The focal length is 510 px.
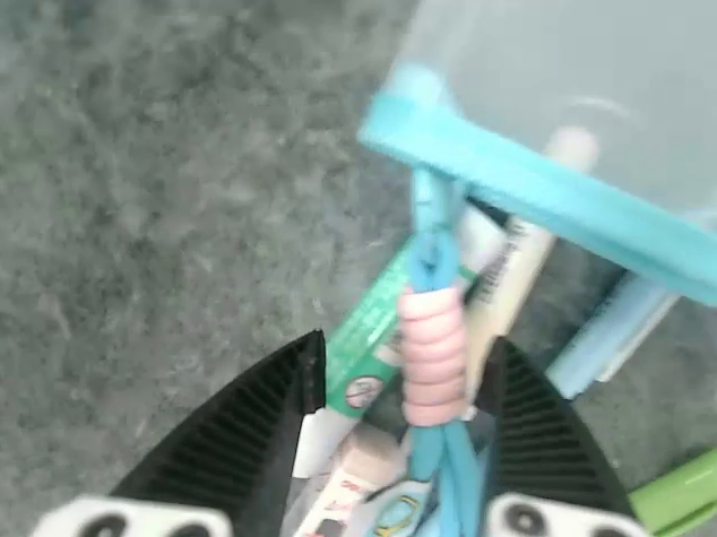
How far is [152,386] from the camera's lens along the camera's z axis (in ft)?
0.477

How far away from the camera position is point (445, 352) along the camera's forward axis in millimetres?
120

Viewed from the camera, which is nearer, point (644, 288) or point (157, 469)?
point (157, 469)

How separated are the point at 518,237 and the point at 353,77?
0.058m

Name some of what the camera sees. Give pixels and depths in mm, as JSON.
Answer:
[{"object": "pouch", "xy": [529, 190], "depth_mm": 102}, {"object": "cream pen", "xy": [501, 282], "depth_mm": 131}, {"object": "green pen", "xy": [365, 338], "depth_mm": 128}]

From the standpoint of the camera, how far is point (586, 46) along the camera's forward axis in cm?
12.5

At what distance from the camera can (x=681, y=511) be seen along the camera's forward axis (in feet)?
0.490

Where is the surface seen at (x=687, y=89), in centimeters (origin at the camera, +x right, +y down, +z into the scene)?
(8.4, -4.6, 12.9)

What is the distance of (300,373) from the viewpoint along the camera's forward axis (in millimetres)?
117

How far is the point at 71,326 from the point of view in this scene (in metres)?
0.141

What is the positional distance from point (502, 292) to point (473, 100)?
0.049 metres

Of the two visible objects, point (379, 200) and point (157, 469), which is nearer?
point (157, 469)

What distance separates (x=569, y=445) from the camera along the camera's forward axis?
0.090 meters

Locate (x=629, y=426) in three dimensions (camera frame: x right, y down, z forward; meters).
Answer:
(0.082, 0.048, 0.153)

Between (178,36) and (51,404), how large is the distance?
0.347 feet

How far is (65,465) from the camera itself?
0.152 m

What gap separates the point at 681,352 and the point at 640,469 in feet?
0.131
